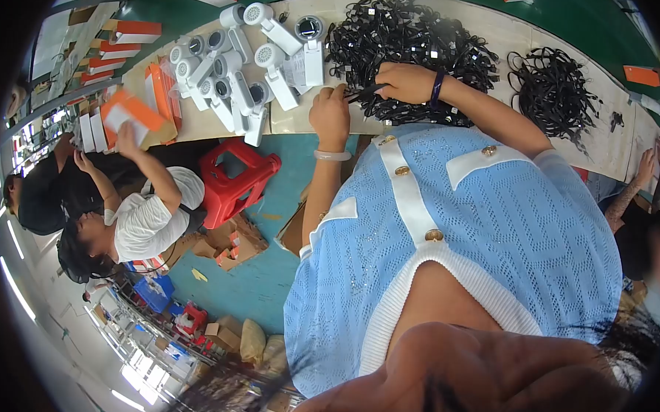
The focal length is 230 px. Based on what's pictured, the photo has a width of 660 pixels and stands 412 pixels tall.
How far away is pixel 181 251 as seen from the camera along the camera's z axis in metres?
1.679

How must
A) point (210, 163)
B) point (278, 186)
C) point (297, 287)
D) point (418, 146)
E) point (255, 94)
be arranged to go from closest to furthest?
point (418, 146)
point (297, 287)
point (255, 94)
point (210, 163)
point (278, 186)

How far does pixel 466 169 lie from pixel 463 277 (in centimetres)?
10.1

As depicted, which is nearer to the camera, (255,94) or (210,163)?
(255,94)

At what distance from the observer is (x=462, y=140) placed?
0.670 feet

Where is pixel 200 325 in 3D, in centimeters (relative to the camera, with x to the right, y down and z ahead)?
(-193.4, 177.5, 261.7)

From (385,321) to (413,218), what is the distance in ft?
0.319

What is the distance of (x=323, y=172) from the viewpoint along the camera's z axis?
16.34 inches

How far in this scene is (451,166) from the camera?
0.669 feet

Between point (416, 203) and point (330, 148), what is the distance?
25.0 cm

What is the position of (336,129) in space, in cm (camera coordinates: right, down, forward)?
(1.1, -13.9, 39.8)

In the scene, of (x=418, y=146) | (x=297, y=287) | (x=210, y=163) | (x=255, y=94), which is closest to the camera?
(x=418, y=146)

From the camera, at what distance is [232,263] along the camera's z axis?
1.727 m

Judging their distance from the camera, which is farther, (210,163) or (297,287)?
(210,163)

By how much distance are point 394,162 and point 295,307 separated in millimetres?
210

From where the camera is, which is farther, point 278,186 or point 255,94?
point 278,186

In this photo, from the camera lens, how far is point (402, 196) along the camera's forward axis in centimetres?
21.4

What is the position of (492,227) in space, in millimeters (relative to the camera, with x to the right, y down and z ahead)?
(141, 20, 162)

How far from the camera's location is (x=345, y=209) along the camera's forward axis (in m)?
0.262

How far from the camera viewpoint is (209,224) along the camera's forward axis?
106.9 centimetres

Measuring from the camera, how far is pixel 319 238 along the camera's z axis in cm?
28.1

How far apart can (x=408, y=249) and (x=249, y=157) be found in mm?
1234

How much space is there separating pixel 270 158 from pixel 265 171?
0.104 metres
